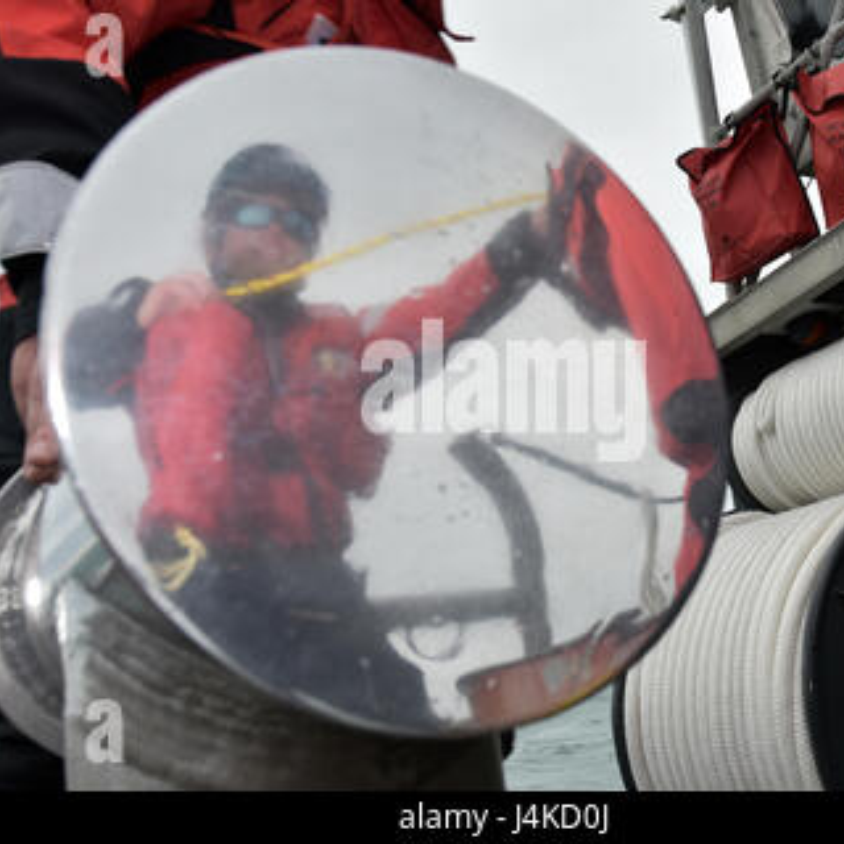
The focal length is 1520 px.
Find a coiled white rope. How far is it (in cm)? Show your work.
Position in the image: (737, 660)
Edges: (681, 789), (805, 507)
Size in pixels = sqrt((805 - 681)^2 + (789 - 507)^2) = 308 px
Actual size ≈ 40.0 cm
Depth = focal length * actual size / size in pixels = 1520 * 40.0 / 308 = 197.4 cm
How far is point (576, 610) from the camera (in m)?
0.84
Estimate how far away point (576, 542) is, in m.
0.86
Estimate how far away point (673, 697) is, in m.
2.07
